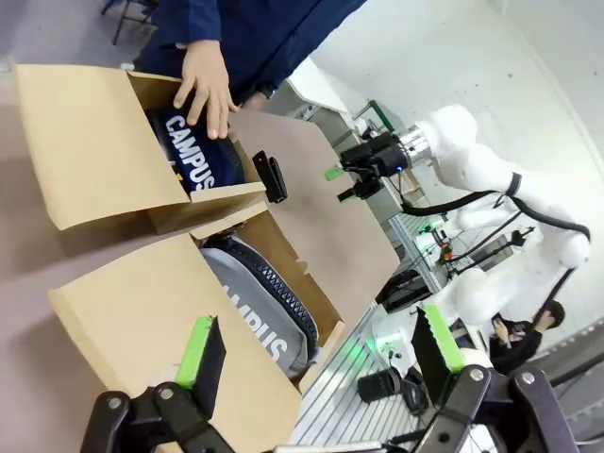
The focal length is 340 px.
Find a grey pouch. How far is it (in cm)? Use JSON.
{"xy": [281, 323], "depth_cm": 39.6}
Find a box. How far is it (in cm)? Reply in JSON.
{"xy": [101, 165], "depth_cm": 32.5}
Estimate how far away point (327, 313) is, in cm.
55.6
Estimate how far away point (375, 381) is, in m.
0.832
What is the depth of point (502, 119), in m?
2.894
